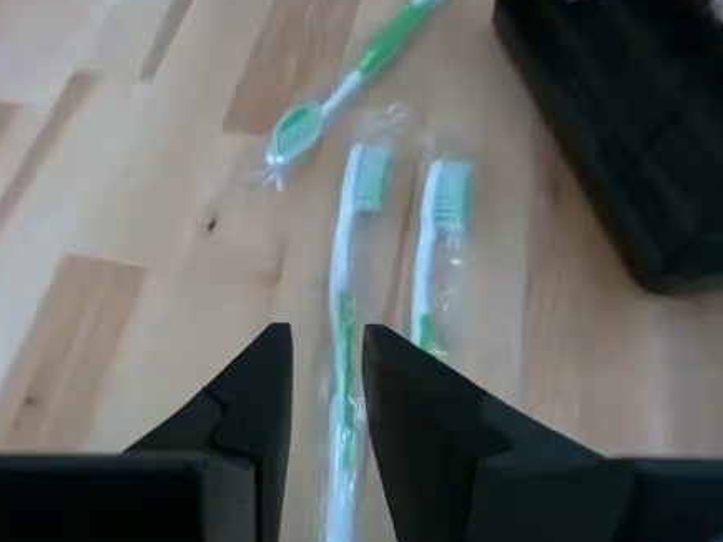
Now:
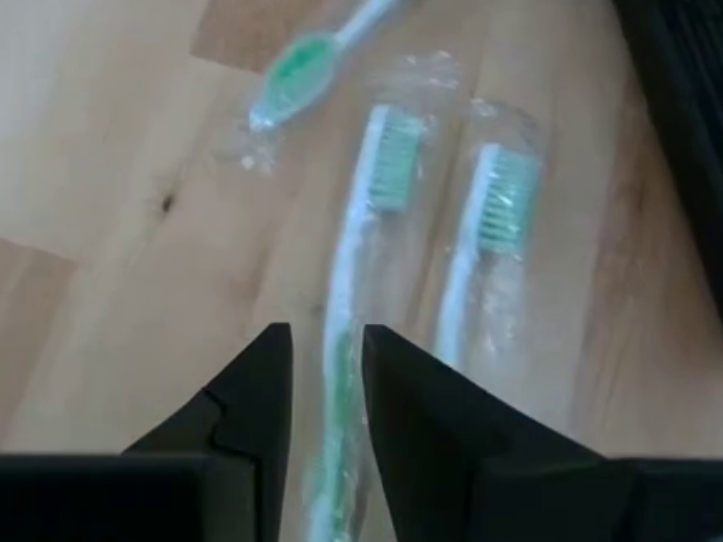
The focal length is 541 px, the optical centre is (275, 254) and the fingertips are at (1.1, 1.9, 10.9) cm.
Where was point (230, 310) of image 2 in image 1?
[259, 293]
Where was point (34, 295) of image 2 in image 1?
[117, 294]
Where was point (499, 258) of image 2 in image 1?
[451, 232]
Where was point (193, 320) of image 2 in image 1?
[233, 301]
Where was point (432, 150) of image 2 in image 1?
[397, 170]
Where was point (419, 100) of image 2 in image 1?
[384, 139]
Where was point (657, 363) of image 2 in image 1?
[583, 301]
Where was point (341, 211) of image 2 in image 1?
[335, 216]
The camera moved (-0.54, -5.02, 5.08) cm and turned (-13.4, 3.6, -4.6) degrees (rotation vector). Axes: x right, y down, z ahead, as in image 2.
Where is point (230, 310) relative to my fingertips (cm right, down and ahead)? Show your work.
In image 1: (259, 293)
Lens distortion: small
Corrected for the turn = (259, 293) rotated by (13.4, -3.6, 4.6) degrees = (226, 163)
Parallax in y = 163 − 310 = -147 px
Pixels from centre = 163 − 254 = -91 px
Depth = (focal length × move down − pixels from centre × move ahead) / parallax = (541 × (-5.02) − (-91) × 5.08) / (-147) = (-2715.82 − (-462.28)) / (-147) = -2253.54 / (-147) = 15.3 cm
Right of the camera = (x − centre x) × depth / focal length = (230 − 275) × 15.3 / 541 = -1.3 cm
Down from the camera = (y − centre y) × depth / focal length = (310 − 254) × 15.3 / 541 = 1.6 cm
Offset = (right, down, depth) − fingertips = (-1.3, 1.6, 15.3) − (1.1, 1.9, 10.9) = (-2.4, -0.3, 4.4) cm
If I closed now, would that point be between the fingertips? no
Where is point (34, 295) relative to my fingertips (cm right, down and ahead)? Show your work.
In image 1: (117, 294)
Lens distortion: small
Corrected for the turn = (117, 294) rotated by (13.4, -3.6, 4.6) degrees = (79, 151)
Parallax in y = 151 − 295 = -144 px
Pixels from centre = 151 − 254 = -103 px
Depth = (focal length × move down − pixels from centre × move ahead) / parallax = (541 × (-5.02) − (-103) × 5.08) / (-144) = (-2715.82 − (-523.24)) / (-144) = -2192.58 / (-144) = 15.2 cm
Right of the camera = (x − centre x) × depth / focal length = (34 − 275) × 15.2 / 541 = -6.8 cm
Down from the camera = (y − centre y) × depth / focal length = (295 − 254) × 15.2 / 541 = 1.2 cm
Offset = (right, down, depth) − fingertips = (-6.8, 1.2, 15.2) − (1.1, 1.9, 10.9) = (-7.9, -0.7, 4.3) cm
If I closed now, would that point be between the fingertips? no
